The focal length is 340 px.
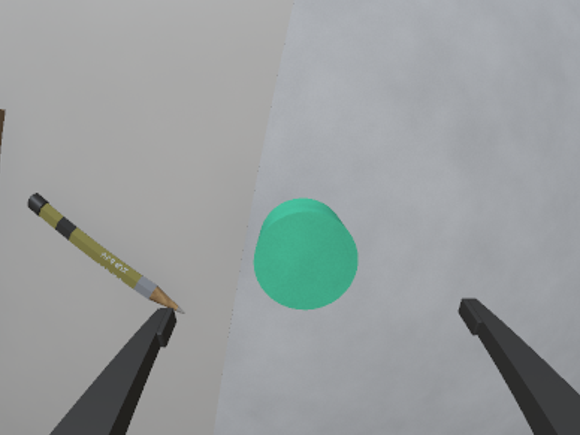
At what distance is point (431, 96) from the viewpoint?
15.8 cm

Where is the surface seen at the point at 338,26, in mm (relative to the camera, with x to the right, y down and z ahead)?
(24, -94, 150)

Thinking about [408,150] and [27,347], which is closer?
[408,150]

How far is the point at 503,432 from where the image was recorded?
0.698 feet

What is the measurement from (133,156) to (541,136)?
230mm

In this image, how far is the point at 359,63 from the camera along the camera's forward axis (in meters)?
0.154

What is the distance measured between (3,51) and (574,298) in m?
0.423

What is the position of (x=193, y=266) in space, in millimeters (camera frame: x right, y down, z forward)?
(-50, 26, 174)

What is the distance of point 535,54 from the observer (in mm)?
152

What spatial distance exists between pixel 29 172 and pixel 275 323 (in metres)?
0.170

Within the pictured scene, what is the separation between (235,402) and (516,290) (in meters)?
0.191

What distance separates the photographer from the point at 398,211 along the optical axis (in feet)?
0.558

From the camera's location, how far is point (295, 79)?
156mm

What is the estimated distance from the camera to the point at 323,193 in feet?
0.550

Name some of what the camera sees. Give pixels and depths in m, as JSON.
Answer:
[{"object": "cylinder", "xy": [304, 254], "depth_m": 0.139}, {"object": "pencil", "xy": [99, 253], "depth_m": 0.163}]

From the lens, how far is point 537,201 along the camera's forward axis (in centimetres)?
17.0
